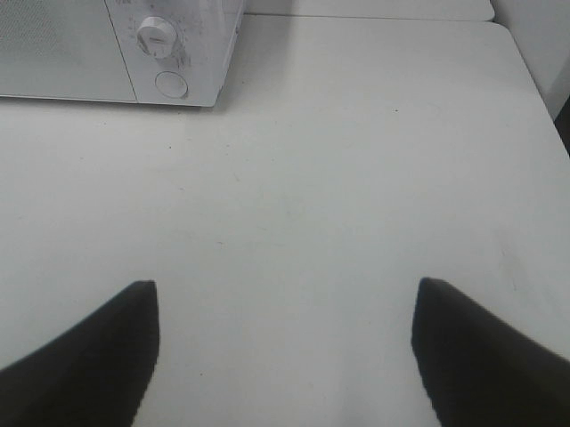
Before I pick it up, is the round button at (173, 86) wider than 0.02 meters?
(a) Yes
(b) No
(a)
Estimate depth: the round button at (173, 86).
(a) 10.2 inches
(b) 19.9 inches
(b)
